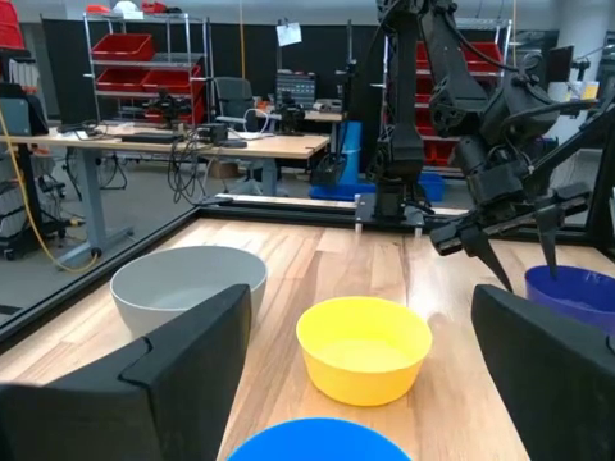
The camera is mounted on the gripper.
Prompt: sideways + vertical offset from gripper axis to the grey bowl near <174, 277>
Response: 190 mm to the left and 157 mm down

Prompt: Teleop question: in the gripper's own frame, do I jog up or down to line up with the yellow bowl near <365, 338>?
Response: down

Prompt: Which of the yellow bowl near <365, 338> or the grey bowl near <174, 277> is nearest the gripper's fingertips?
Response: yellow bowl

